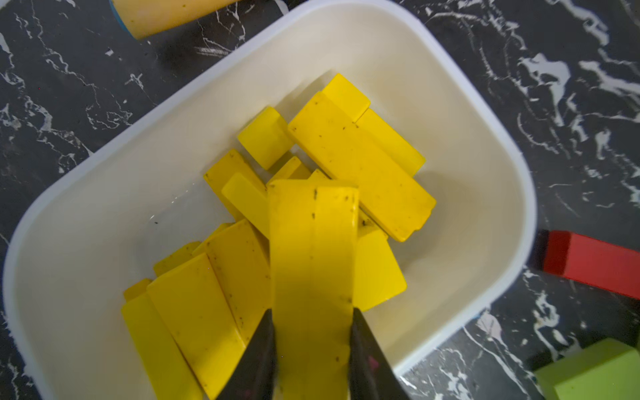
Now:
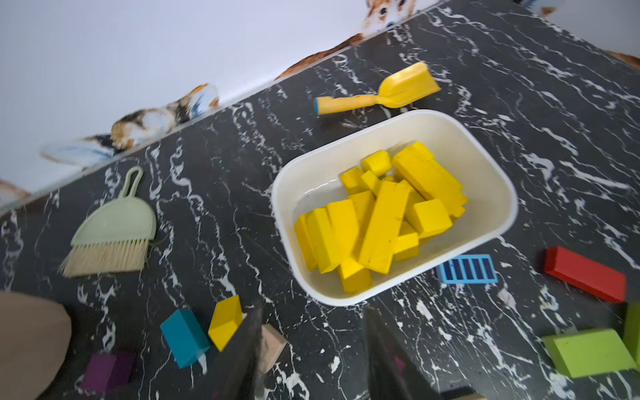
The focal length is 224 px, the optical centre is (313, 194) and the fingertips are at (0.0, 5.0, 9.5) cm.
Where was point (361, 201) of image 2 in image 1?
[235, 250]
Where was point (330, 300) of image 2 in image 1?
out of view
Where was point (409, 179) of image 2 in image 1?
[325, 171]
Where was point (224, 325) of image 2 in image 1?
out of view
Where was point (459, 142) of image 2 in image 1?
[416, 63]
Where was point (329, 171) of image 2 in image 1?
[180, 167]
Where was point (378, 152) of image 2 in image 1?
[264, 112]
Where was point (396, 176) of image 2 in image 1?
[305, 161]
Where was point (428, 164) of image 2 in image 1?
[356, 133]
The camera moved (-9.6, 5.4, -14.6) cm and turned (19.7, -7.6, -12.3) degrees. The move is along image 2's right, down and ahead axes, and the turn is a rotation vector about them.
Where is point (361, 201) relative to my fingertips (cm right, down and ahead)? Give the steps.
In image 1: (235, 250)
Lens distortion: small
With the camera's turn undone = (235, 250) rotated by (-19.7, 7.6, 12.3) degrees = (239, 320)
Shift in x = 239 - 361 = -122 px
Pixels from centre = 239 - 313 = -74 px
Depth = (focal length * move right - pixels from centre * move ahead) / shift = (224 * (-9.6) - (-74) * (-14.6)) / (-122) = (-2150.4 - 1080.4) / (-122) = -3230.8 / (-122) = 26.5 cm
Right of the camera = (x - centre x) * depth / focal length = (361 - 313) * 26.5 / 224 = 5.7 cm
Down from the camera = (y - centre y) * depth / focal length = (201 - 194) * 26.5 / 224 = 0.8 cm
Offset = (right, down, depth) - fingertips = (5.7, 0.8, 26.5) - (0.0, 5.0, 9.5) = (5.7, -4.2, 17.0) cm
Would the fingertips close on that exact spot? no
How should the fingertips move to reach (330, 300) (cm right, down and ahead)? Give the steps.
In image 1: out of view, so can't triangulate
Estimated depth ≈ 20.5 cm
Right of the camera ≈ 1.6 cm
Down from the camera ≈ 9.1 cm
Offset = (right, down, depth) - fingertips = (1.6, 9.1, 20.5) - (0.0, 5.0, 9.5) = (1.6, 4.1, 11.0) cm
Would the fingertips close on that exact spot? no
